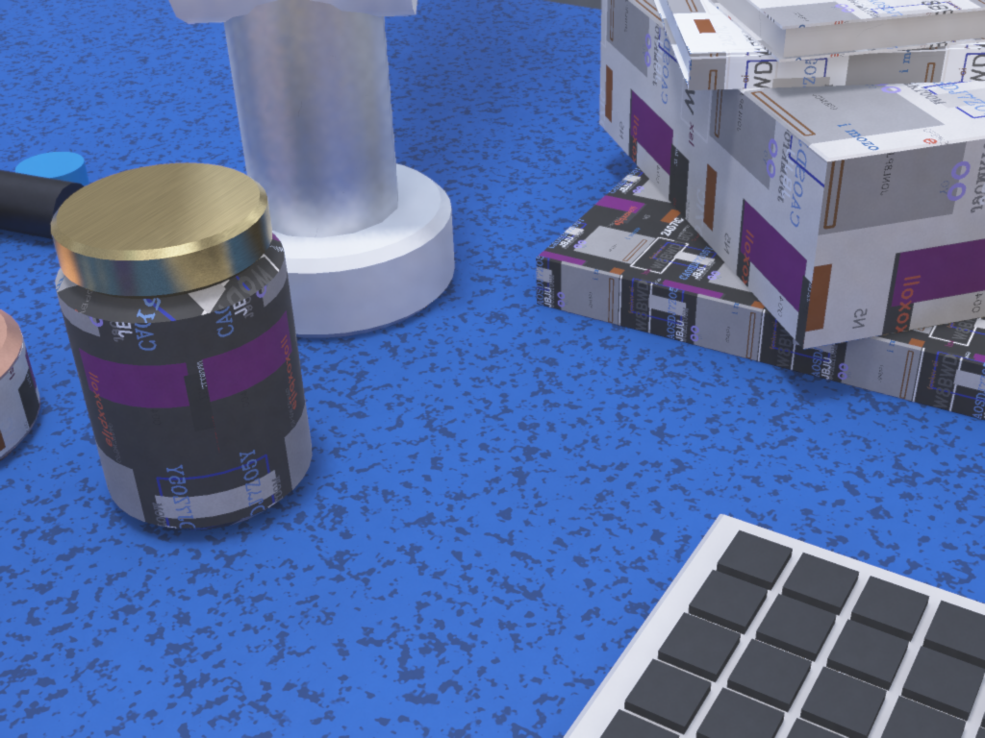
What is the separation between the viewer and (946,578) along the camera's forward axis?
1.171 ft

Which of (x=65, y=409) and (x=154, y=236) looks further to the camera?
(x=65, y=409)

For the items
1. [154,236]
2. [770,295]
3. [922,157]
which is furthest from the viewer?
[770,295]

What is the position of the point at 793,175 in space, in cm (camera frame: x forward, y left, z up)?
(40.5, -9.9, 6.4)

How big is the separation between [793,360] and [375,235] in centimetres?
16.4

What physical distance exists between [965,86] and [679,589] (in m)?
0.215

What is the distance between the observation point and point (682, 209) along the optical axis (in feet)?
1.657

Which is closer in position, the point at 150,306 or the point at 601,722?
the point at 601,722

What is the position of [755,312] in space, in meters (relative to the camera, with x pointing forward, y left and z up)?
(0.445, -0.095, 0.020)

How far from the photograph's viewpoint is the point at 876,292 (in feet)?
1.359

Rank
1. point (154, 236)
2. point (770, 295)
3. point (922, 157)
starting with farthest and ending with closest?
point (770, 295)
point (922, 157)
point (154, 236)

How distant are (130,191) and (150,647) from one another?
0.132m

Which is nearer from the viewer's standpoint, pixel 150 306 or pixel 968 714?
pixel 968 714

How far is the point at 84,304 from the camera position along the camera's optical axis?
0.342m

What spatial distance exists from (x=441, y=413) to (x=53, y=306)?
18.3cm

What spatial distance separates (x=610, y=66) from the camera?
562 millimetres

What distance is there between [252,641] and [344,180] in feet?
0.624

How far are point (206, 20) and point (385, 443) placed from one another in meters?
0.167

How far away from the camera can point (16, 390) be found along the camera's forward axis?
1.364ft

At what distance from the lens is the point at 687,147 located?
0.489 meters

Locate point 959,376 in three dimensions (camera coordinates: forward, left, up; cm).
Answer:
(41.6, -15.8, -0.2)

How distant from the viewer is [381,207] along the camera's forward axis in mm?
480

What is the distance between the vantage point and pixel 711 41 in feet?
1.431
